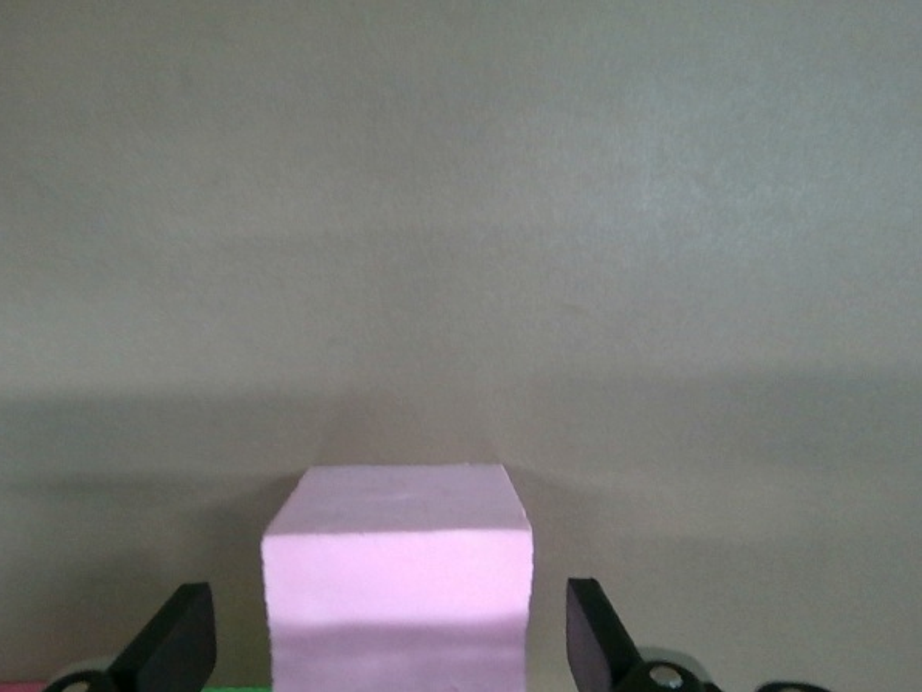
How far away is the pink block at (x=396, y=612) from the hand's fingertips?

About 3.6 centimeters from the pink block at (x=396, y=612).

